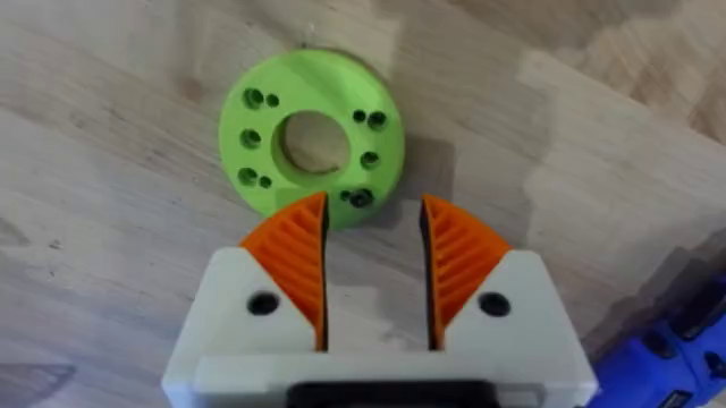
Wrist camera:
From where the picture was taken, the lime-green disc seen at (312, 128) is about 21.3 centimetres away.
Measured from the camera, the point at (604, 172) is 21.9 centimetres away.
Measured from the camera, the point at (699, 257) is 23.5 centimetres away.
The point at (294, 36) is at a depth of 19.9 centimetres.
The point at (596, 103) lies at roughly 20.6 centimetres from the camera.
